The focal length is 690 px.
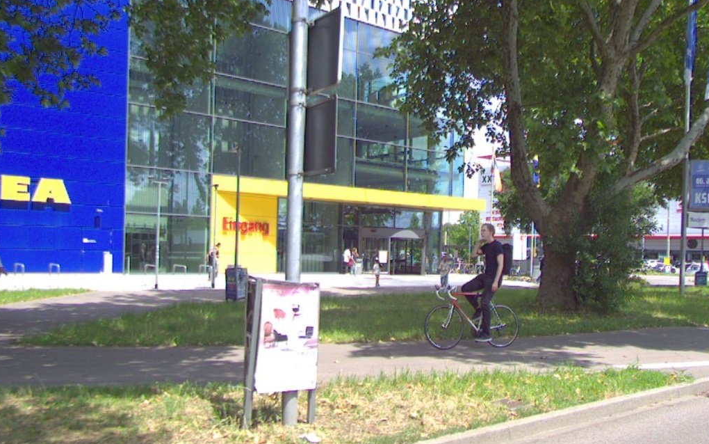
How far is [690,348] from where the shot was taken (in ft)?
35.1

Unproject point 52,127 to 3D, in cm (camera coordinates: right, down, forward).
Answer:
(-1379, -411, 3160)

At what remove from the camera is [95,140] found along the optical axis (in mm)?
32783

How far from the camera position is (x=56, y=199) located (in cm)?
3148

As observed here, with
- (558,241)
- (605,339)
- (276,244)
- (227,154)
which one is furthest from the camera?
(227,154)

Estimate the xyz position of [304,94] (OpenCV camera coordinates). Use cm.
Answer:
(-41, -102, 579)

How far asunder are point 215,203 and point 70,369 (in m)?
28.3

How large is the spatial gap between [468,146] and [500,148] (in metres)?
1.38

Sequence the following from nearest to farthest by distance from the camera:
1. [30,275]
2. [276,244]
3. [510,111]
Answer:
[510,111], [30,275], [276,244]

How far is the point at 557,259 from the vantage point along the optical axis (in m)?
15.0

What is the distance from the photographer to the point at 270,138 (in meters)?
52.4

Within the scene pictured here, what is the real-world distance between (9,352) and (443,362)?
6404 millimetres

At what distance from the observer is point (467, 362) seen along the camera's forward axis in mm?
9087

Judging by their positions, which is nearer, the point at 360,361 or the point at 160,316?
the point at 360,361

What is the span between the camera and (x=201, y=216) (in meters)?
36.2

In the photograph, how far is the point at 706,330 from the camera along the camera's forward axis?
12951 mm

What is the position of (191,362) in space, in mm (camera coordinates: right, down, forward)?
(-2222, 1844, 9321)

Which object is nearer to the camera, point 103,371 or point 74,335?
point 103,371

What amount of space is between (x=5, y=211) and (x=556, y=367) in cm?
2826

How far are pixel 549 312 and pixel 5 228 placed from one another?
25220mm

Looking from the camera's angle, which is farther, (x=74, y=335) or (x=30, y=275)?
(x=30, y=275)

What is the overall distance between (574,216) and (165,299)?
13.3 meters

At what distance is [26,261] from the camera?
3074 cm
